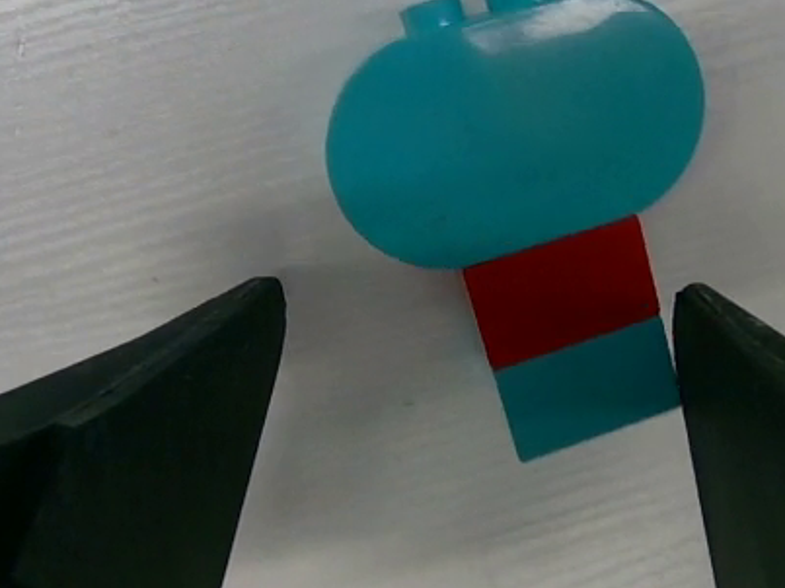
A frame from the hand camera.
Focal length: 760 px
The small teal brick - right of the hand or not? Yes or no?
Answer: yes
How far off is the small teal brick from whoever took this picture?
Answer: 0.132 m
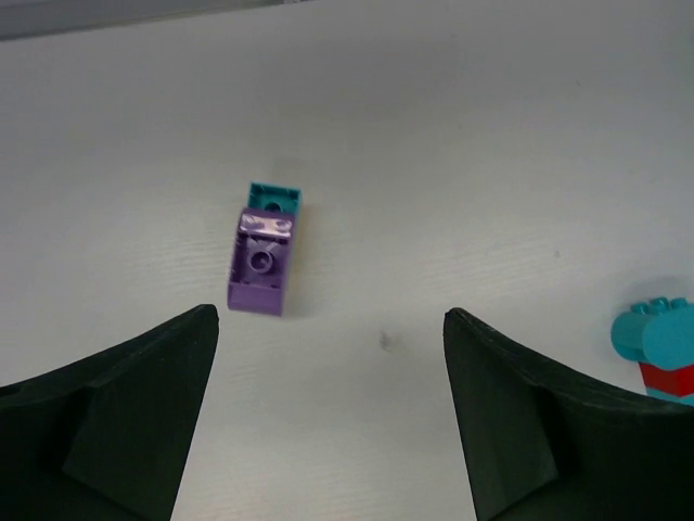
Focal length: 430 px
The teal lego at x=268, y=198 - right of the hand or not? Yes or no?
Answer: no
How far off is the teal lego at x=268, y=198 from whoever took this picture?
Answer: 0.266 m
